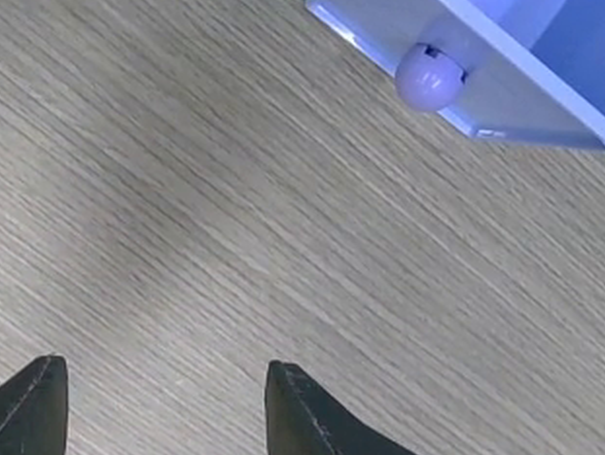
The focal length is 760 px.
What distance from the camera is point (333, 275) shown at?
0.267 m

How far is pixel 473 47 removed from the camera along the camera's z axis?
199 millimetres

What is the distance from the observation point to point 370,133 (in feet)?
0.864

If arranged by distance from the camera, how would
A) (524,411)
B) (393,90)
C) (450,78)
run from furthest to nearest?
(524,411), (393,90), (450,78)

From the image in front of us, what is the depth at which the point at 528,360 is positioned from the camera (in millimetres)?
287

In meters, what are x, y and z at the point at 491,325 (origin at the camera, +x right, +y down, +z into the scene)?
(0.066, 0.035, 0.282)

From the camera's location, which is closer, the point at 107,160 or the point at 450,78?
the point at 450,78

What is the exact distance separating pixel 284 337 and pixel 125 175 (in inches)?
3.07

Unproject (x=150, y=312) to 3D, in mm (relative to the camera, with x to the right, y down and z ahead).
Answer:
(-52, 29, 254)

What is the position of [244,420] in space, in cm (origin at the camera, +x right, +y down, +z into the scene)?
(-2.1, 6.9, 26.6)

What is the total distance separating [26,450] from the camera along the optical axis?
101mm

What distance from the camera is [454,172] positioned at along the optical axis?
27.1 centimetres

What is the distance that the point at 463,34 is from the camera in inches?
7.64

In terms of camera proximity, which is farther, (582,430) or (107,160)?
(582,430)

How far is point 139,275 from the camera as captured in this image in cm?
25.2

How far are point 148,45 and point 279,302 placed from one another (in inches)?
3.76

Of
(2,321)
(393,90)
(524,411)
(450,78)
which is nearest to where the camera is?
(450,78)

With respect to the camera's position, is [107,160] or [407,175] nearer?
[107,160]

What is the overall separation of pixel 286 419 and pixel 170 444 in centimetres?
15.4

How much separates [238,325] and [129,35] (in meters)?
0.102

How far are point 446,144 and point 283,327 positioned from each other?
0.083 meters

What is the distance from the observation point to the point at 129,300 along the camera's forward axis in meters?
0.252

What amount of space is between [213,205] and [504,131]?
0.093m
